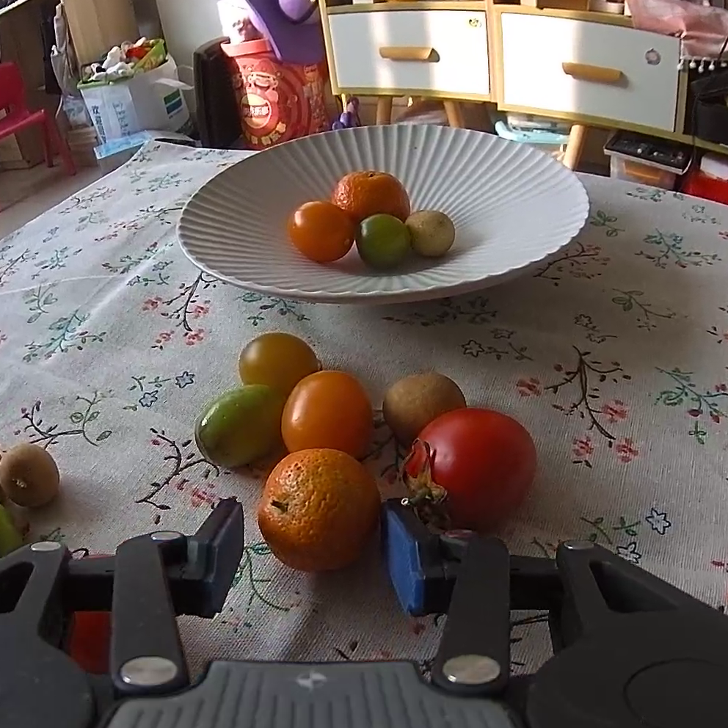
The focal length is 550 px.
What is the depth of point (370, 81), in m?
1.077
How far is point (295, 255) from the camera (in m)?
0.274
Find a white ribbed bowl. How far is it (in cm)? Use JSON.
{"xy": [515, 205], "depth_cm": 26.4}
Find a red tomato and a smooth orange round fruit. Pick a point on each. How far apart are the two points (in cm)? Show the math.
Red tomato: at (470, 467), depth: about 14.4 cm
Smooth orange round fruit: at (319, 503), depth: about 14.4 cm
Offset in the image plane: about 4.2 cm
Depth offset = 14.4 - 14.4 = 0.0 cm
Straight-line distance = sqrt(offset in the image plane^2 + depth offset^2) = sqrt(4.2^2 + 0.0^2) = 4.2 cm
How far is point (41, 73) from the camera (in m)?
1.636
